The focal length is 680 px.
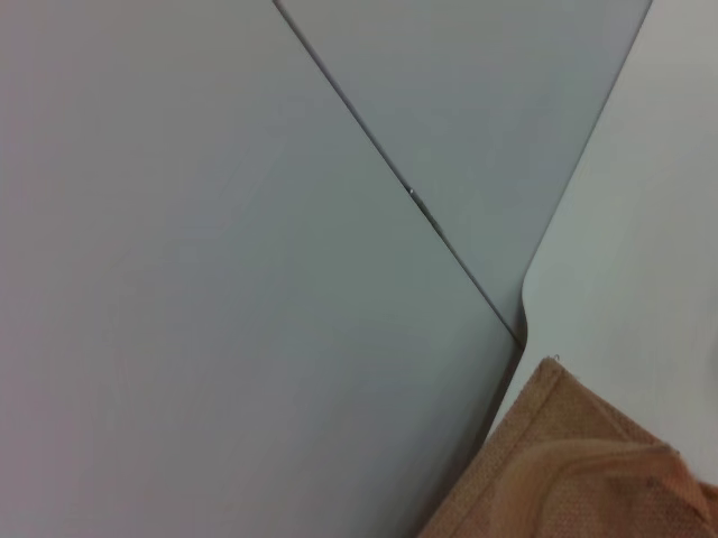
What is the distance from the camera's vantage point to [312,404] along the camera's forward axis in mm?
376

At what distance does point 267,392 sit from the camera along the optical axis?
1.161ft

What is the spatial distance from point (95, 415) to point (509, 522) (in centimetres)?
22.6

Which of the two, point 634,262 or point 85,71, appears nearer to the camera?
point 85,71

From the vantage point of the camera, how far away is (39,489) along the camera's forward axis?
28.2 cm

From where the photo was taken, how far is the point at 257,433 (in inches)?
13.91

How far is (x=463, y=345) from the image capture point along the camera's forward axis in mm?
462

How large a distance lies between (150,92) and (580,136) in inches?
13.67

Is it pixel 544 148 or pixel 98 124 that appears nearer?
pixel 98 124

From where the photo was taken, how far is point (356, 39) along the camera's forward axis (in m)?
0.344

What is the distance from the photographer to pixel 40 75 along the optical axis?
252 millimetres

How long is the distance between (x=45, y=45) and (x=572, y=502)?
331 millimetres

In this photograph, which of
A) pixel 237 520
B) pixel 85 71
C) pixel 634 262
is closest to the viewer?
pixel 85 71

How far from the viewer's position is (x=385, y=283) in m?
0.401

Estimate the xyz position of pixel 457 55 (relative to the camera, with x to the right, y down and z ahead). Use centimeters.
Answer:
(6.1, -12.7, 40.0)

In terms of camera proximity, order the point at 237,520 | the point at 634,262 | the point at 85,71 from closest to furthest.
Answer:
the point at 85,71, the point at 237,520, the point at 634,262

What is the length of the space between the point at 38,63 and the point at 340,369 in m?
0.218

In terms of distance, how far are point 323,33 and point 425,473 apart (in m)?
0.287

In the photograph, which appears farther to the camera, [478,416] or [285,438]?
[478,416]

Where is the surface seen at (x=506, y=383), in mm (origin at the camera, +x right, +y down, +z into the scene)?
(115, 83, 510)

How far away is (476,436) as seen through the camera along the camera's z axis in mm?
495

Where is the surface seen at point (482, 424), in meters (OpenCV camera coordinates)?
(0.095, 0.111, 0.498)

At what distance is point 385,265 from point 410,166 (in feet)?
0.193
